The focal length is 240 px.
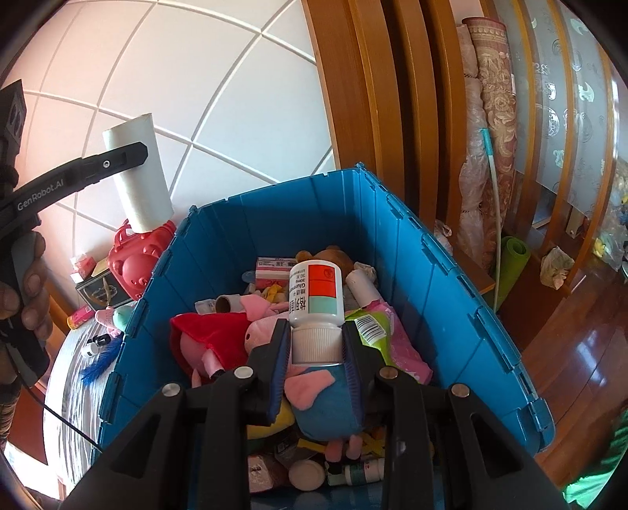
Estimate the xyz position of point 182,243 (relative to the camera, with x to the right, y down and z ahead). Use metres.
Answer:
(-0.249, -0.043, 0.411)

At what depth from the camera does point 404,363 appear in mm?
269

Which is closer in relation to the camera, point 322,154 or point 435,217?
point 322,154

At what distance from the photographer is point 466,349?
190 mm

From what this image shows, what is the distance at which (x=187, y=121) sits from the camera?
587 millimetres

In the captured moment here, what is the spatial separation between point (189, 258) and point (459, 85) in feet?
3.09

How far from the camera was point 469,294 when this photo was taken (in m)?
0.19

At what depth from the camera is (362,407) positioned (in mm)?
62

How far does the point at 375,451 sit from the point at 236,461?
309 mm

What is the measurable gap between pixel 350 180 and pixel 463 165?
553 mm

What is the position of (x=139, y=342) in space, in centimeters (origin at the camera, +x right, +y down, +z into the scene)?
(-22.3, 9.7, 23.9)

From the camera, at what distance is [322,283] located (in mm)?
117

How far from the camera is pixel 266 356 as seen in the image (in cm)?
8.6

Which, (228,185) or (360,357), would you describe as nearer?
(360,357)

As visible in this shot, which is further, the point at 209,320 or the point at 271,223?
the point at 271,223

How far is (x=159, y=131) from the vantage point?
575 millimetres

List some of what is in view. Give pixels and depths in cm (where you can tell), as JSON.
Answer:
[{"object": "blue feather", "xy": [97, 361]}, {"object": "white pill bottle", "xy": [316, 298], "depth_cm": 11.3}, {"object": "cardboard tube", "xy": [139, 177], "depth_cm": 14.6}, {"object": "red cloth", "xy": [211, 334], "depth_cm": 25.0}, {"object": "red bear case", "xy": [139, 263], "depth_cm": 64.8}, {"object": "green packet", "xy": [373, 330], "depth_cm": 26.5}]

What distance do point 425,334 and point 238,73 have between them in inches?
32.12
